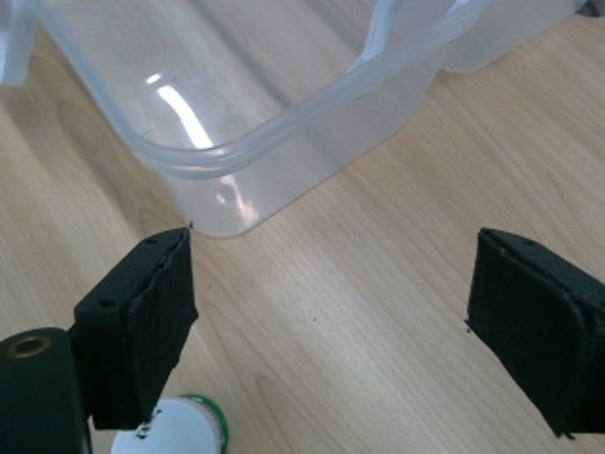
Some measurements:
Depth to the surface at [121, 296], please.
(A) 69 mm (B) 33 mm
A
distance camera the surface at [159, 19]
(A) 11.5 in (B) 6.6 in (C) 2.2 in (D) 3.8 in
A
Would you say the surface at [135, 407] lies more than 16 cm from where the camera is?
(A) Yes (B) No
B
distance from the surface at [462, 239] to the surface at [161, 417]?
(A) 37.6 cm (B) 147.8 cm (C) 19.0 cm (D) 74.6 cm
C
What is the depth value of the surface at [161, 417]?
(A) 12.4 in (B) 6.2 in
B
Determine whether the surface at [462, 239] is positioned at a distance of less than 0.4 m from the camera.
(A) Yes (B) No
A
